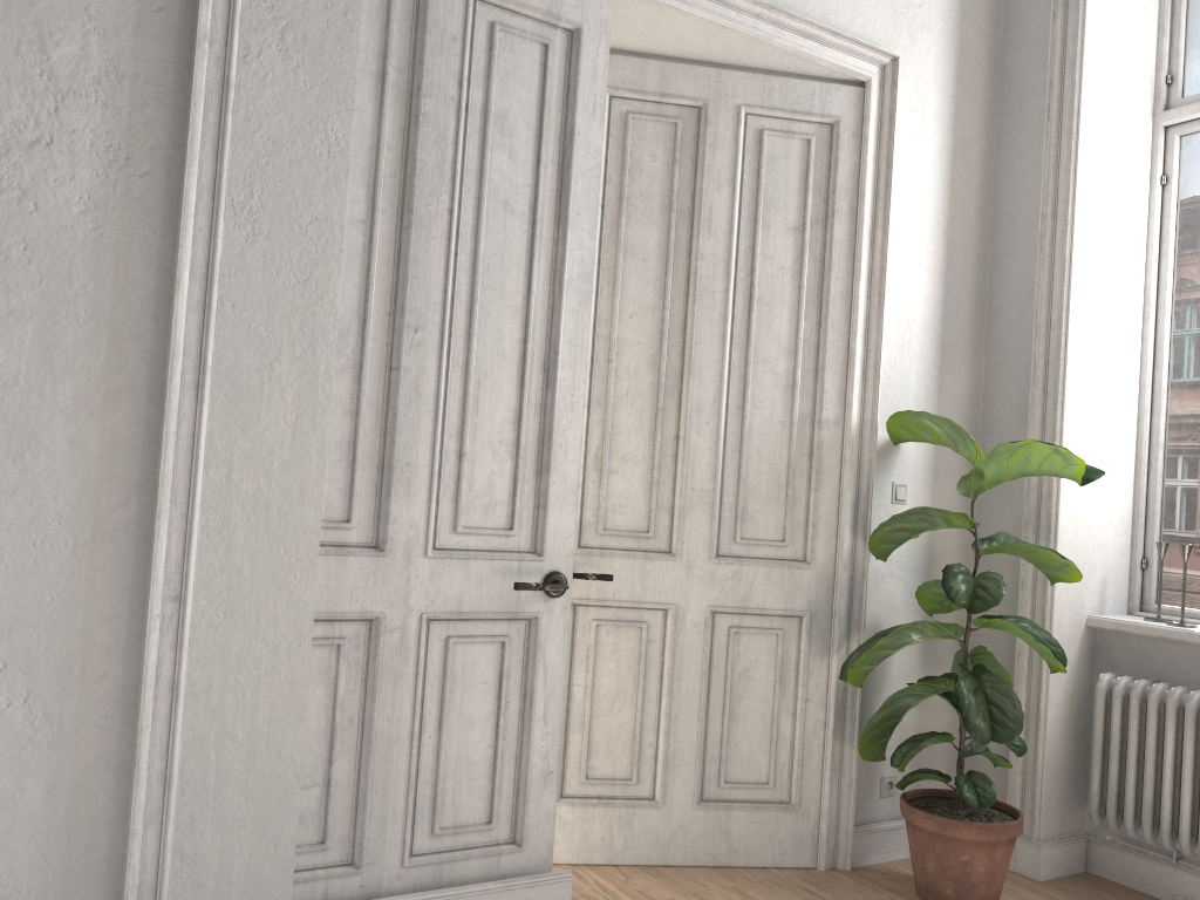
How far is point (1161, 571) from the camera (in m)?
3.750
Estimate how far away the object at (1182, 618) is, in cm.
366.7
